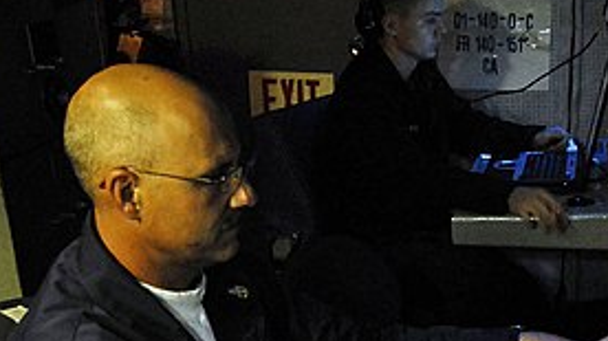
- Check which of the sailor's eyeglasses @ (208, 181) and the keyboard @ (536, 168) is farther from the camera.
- Looks like the keyboard.
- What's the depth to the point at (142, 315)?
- Approximately 1.51 metres.
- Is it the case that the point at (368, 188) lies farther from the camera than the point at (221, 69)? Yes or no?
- No.
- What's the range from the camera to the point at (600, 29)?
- Roughly 3.39 metres.
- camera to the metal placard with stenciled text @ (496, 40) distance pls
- Estimated at 3.45 metres.
